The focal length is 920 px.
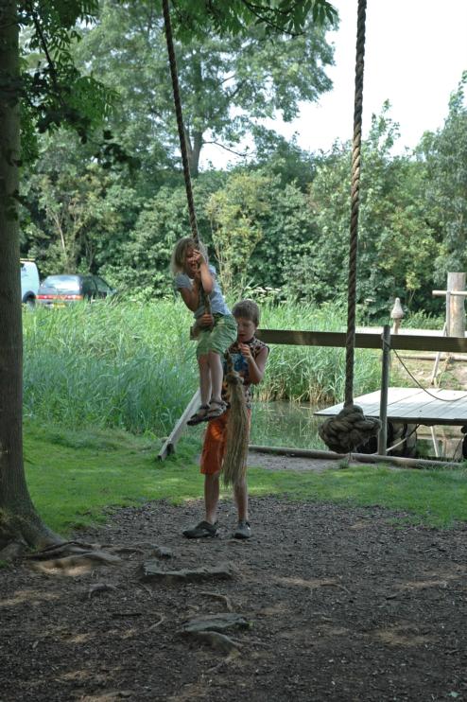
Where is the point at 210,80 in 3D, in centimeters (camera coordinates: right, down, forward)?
(-74, -857, 2917)

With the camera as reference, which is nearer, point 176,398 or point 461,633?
point 461,633

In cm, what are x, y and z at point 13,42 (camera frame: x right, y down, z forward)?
(-98, -138, 412)

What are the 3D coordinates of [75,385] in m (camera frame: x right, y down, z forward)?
(-1.71, 0.37, 9.91)

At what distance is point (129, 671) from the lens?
10.4 feet

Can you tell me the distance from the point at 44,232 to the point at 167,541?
24518 mm

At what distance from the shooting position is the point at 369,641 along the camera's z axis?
347 centimetres

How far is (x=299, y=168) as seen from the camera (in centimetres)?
2928

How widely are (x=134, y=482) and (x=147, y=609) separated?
9.26ft

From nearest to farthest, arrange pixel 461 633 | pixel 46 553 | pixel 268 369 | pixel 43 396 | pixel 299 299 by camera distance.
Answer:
pixel 461 633, pixel 46 553, pixel 43 396, pixel 268 369, pixel 299 299

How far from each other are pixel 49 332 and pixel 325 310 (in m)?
6.34

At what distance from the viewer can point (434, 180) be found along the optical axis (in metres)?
24.7

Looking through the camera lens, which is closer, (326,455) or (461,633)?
(461,633)

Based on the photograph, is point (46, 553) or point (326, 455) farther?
point (326, 455)

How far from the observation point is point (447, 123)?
24500 millimetres

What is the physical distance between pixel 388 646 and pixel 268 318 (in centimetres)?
1211

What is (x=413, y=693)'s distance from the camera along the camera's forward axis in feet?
9.98

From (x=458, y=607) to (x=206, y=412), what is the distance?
153 centimetres

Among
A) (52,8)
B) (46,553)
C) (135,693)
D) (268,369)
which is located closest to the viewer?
(135,693)

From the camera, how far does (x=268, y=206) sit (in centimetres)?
2544

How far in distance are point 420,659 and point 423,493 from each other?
3.08 metres

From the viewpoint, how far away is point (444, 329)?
16344mm

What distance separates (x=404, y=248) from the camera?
24328mm
